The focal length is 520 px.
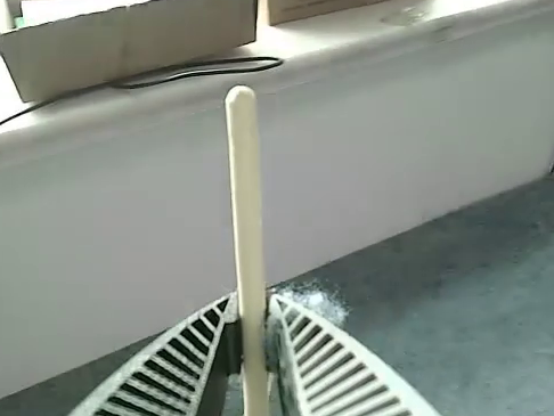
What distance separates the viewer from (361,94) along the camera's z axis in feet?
1.727

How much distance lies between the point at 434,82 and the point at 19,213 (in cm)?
42.9

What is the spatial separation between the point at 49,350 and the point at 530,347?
491 mm

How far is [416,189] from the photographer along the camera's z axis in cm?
65.6

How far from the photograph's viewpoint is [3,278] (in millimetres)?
456

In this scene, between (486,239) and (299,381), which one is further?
(486,239)

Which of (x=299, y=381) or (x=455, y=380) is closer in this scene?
(x=299, y=381)

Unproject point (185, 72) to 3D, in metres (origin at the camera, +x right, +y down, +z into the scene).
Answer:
(-0.073, -0.108, 0.416)

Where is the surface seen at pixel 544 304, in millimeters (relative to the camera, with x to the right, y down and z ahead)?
(301, 109, 590)

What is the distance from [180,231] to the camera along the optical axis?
52.3cm

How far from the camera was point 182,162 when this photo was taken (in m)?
0.483

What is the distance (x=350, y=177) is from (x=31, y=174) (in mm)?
330

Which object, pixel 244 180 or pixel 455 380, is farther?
pixel 455 380

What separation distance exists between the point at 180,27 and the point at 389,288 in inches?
14.48

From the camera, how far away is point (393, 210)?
65.6 cm

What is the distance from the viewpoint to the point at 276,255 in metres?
0.596

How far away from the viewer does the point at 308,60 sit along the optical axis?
451 millimetres

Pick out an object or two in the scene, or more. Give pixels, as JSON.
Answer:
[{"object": "wooden chopstick", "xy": [244, 217]}]
